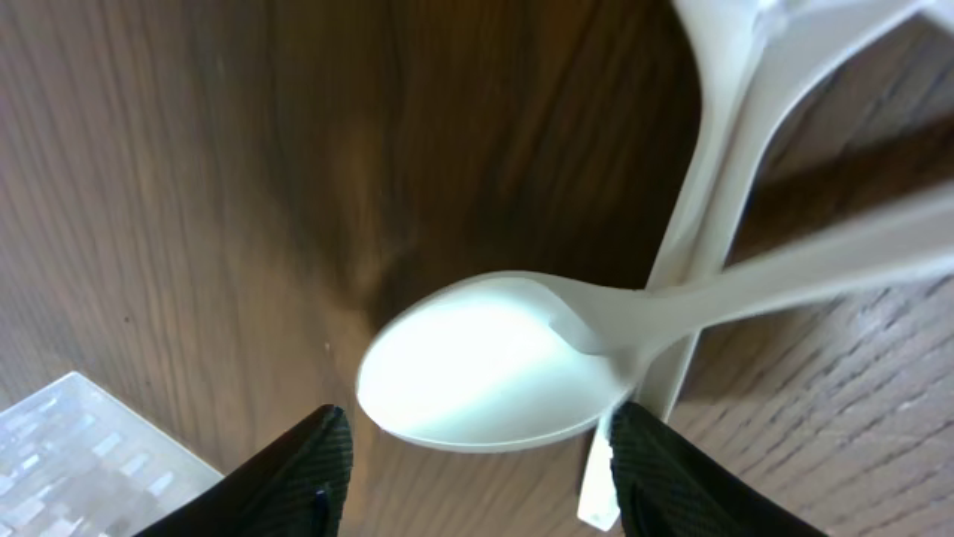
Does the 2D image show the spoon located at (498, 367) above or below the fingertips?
above
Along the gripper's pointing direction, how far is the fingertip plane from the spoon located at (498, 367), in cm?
0.5 centimetres
